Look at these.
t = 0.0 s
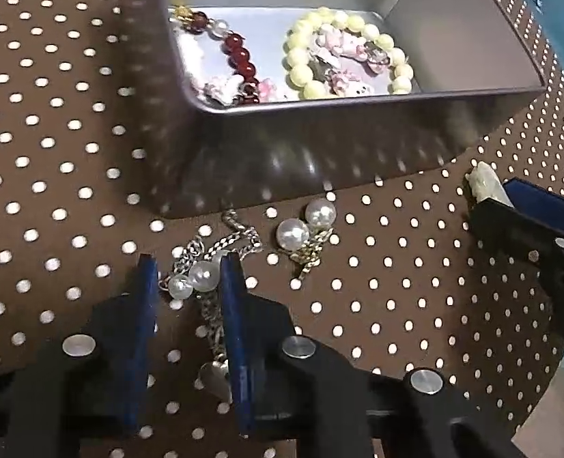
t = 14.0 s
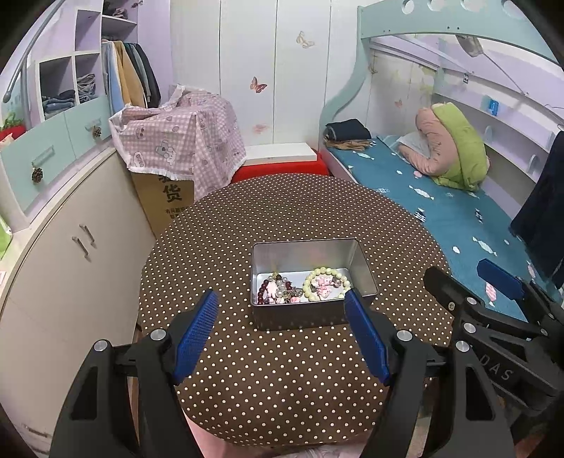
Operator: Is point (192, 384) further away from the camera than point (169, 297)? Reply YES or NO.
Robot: NO.
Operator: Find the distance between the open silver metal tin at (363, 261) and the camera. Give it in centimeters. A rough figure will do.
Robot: 27 cm.
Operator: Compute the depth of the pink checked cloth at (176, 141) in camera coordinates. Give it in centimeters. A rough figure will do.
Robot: 82 cm.
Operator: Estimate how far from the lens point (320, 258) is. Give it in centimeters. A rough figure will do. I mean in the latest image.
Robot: 31 cm.
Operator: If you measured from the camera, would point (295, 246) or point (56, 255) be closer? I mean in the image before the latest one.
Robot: Point (56, 255).
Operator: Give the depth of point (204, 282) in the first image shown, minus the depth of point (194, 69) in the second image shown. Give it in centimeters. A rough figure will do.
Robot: -98 cm.
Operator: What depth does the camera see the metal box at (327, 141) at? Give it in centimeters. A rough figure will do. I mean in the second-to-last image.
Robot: 11 cm.
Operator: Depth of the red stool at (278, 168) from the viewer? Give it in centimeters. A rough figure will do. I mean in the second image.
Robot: 143 cm.
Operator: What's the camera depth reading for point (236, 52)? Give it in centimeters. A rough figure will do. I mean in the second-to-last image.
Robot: 16 cm.
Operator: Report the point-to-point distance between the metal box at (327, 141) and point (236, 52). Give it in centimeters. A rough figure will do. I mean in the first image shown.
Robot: 8 cm.
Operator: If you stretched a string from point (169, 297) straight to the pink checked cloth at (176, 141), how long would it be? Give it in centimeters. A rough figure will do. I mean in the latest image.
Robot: 79 cm.
